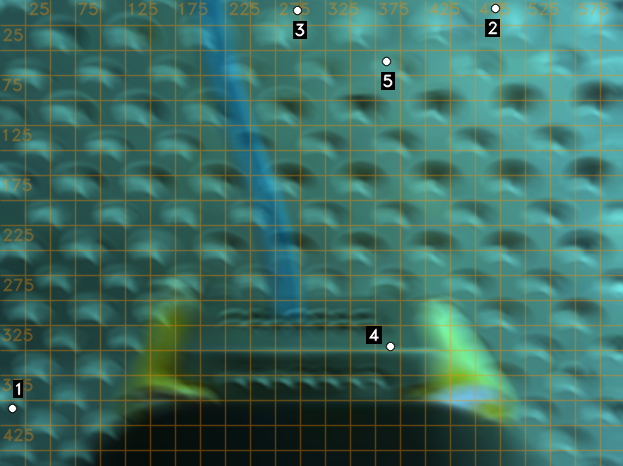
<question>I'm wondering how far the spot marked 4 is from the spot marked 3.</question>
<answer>roughly 10 centimeters</answer>
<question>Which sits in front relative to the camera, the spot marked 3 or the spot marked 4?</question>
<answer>the spot marked 4</answer>
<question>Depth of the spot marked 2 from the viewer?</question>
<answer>roughly 18 centimeters</answer>
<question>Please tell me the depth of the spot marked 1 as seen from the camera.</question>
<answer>roughly 22 centimeters</answer>
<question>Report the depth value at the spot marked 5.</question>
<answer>roughly 18 centimeters</answer>
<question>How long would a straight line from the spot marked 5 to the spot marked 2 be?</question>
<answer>roughly 3 centimeters</answer>
